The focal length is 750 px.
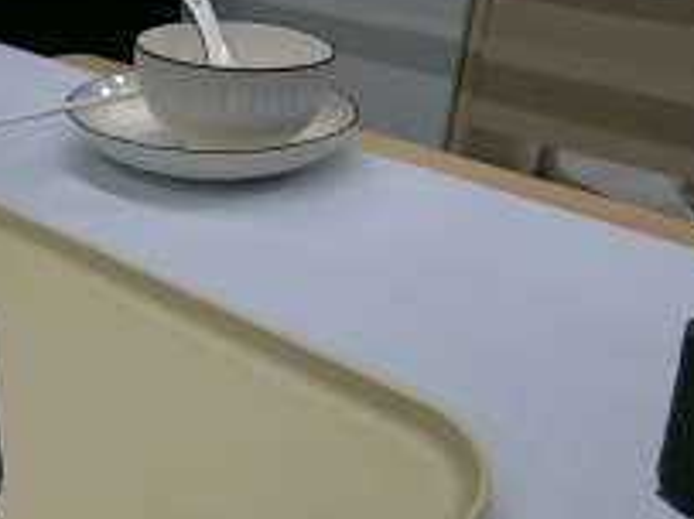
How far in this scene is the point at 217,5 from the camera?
5.905ft

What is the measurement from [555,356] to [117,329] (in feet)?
0.57

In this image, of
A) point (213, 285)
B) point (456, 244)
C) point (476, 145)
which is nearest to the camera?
point (213, 285)

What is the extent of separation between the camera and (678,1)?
4.261 feet

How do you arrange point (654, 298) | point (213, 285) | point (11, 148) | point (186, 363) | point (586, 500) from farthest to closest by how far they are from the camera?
point (11, 148) > point (654, 298) > point (213, 285) > point (186, 363) > point (586, 500)

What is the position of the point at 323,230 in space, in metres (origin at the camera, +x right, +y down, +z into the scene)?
(-0.013, -0.015, 0.386)

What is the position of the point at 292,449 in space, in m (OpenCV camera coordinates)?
(-0.018, 0.061, 0.237)

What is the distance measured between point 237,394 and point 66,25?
4.214 feet

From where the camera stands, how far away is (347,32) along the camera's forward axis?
5.381 feet

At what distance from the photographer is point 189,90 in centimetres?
38.9

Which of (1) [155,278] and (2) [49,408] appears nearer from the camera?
(2) [49,408]

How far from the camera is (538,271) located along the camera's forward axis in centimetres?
37.1

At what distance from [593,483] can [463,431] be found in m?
0.04

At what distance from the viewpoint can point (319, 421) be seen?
0.25 meters

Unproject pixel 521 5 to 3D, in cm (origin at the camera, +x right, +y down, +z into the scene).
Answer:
(31.4, -46.6, 143.5)

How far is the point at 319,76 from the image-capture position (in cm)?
40.8

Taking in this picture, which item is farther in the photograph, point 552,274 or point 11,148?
point 11,148

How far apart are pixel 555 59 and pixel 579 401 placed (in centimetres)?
126.8

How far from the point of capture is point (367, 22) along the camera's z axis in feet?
5.27

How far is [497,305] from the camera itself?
1.102 feet

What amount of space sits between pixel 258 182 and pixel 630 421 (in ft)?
0.81

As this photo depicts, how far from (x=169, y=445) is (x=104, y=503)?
0.100 feet

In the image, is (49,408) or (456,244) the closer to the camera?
(49,408)
